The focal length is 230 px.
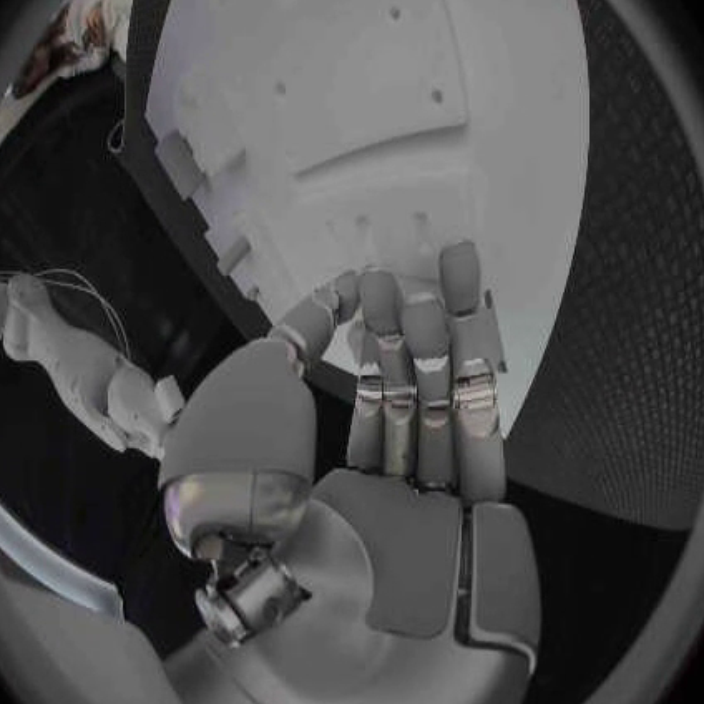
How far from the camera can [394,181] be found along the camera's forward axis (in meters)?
0.099

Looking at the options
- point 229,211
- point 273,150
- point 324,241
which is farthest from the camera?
point 229,211

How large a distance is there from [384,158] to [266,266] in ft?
0.557

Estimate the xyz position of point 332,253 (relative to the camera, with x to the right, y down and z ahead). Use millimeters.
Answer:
(-14, -61, 166)

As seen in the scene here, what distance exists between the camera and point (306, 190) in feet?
0.454

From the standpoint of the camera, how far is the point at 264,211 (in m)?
0.178

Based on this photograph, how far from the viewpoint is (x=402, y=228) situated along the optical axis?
0.377 feet

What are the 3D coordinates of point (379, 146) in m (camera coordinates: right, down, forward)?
(0.015, -0.083, 0.095)

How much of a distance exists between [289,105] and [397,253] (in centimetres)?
9.4

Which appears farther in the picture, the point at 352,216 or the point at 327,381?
the point at 327,381

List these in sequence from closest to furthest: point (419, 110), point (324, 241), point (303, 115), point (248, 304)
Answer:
1. point (419, 110)
2. point (303, 115)
3. point (324, 241)
4. point (248, 304)

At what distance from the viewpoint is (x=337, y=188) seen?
0.403 feet

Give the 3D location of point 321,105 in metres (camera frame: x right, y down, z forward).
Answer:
(-0.014, -0.098, 0.085)

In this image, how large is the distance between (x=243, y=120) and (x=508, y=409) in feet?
0.920

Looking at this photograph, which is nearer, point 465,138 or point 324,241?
point 465,138

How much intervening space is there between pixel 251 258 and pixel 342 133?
0.178m

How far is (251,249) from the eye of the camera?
0.216m

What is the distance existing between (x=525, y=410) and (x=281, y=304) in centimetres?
29.6

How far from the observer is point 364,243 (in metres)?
0.139

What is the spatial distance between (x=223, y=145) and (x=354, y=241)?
0.118 metres

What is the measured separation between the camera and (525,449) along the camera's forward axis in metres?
0.202

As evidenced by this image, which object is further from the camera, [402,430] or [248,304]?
[248,304]

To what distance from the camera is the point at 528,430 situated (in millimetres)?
180
